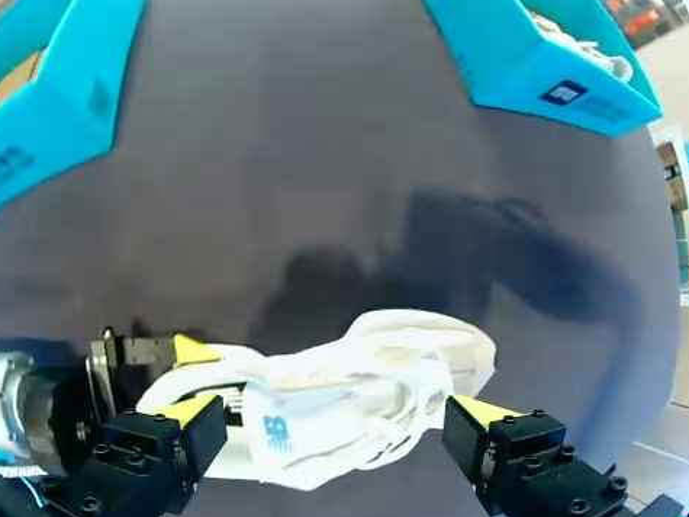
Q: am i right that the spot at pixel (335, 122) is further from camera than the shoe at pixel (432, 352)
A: Yes
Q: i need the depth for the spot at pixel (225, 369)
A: About 168 mm
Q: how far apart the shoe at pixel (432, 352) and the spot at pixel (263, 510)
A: About 250 mm
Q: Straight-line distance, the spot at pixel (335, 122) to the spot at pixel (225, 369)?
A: About 239 mm
